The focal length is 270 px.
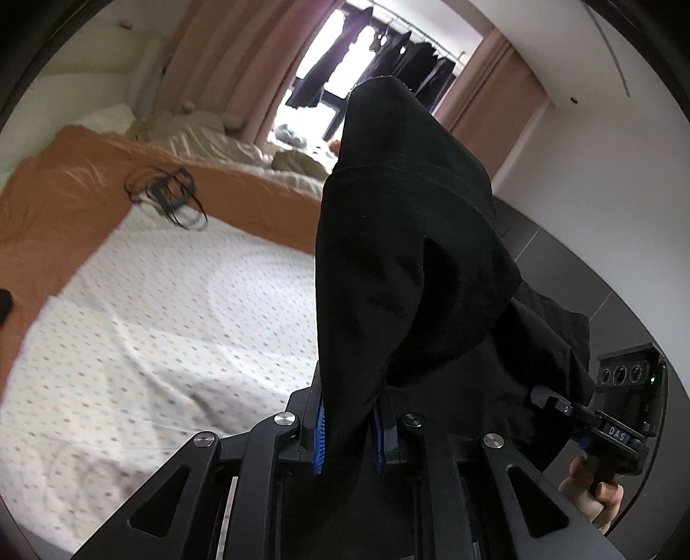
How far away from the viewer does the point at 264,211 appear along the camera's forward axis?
2.570 feet

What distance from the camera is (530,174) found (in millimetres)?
1475

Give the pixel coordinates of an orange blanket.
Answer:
(86, 172)

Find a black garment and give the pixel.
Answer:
[410,241]

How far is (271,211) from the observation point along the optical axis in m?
0.794

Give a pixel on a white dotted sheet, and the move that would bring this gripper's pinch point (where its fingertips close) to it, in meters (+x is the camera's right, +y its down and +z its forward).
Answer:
[173,328], offset (-0.313, 0.019, 0.277)

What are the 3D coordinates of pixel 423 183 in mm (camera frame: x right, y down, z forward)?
(30, -44, 92)

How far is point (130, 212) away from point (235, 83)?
1.036m

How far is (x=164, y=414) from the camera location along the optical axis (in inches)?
10.91

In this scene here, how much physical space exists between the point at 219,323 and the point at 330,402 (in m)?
0.458

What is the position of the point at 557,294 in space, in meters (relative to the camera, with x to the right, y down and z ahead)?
(1.313, -0.028, 1.254)

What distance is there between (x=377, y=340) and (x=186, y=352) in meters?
0.413

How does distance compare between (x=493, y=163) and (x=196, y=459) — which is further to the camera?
(x=493, y=163)

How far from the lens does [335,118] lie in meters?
1.959

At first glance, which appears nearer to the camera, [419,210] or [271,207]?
[419,210]

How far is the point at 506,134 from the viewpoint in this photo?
4.450ft

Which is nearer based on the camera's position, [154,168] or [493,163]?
[154,168]

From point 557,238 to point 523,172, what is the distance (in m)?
0.630

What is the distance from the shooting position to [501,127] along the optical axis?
1311 millimetres

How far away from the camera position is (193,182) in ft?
2.051
